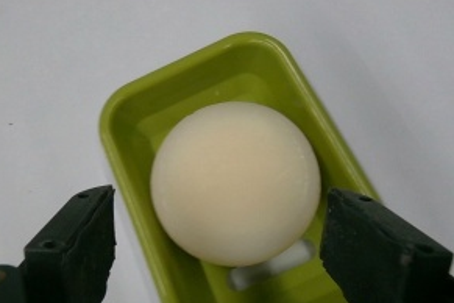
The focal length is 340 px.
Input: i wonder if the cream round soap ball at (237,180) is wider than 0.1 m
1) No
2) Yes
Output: 1
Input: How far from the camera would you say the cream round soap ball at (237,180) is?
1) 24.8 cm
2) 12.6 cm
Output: 2
